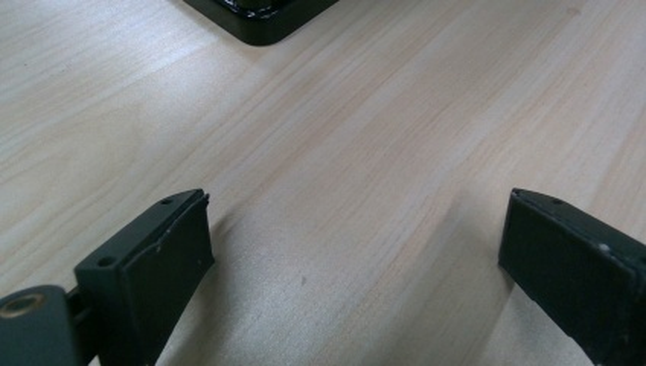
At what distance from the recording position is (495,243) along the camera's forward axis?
0.10 meters

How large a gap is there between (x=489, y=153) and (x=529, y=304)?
2.02 inches

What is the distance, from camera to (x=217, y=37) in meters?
0.14

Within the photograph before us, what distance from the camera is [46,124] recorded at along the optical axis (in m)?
0.12

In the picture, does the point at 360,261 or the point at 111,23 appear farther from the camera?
the point at 111,23

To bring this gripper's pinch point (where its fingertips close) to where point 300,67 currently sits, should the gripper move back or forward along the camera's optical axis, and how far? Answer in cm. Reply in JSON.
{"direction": "forward", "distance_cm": 2.3}

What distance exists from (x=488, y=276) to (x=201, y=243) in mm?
82

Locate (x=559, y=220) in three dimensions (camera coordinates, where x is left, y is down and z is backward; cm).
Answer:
(-5.0, 0.8, -6.9)

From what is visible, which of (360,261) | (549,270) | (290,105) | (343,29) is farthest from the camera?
(343,29)

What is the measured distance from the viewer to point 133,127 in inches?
4.79

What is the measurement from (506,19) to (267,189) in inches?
5.39

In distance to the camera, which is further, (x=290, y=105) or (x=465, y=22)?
(x=465, y=22)

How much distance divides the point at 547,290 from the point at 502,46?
0.11 m

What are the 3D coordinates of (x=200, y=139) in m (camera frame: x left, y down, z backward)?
(0.044, -0.016, -0.119)

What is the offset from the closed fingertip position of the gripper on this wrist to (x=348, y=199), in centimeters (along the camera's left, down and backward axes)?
(0.1, -0.2, 0.4)

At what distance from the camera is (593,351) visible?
0.06m

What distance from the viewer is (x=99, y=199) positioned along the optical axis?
108 mm

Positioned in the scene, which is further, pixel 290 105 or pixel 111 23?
pixel 111 23

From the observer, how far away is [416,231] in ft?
0.34

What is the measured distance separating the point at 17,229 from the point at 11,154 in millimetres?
31

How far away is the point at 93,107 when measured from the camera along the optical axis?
0.13 m

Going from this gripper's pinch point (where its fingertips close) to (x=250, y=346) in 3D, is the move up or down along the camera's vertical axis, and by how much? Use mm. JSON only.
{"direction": "down", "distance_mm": 37}

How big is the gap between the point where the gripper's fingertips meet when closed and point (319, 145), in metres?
0.02

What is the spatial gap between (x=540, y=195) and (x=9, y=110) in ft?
0.59

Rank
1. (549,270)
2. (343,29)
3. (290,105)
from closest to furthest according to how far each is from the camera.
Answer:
(549,270), (290,105), (343,29)

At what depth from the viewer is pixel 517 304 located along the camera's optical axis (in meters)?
0.09

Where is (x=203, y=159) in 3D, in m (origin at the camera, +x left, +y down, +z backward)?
(0.042, -0.008, -0.115)
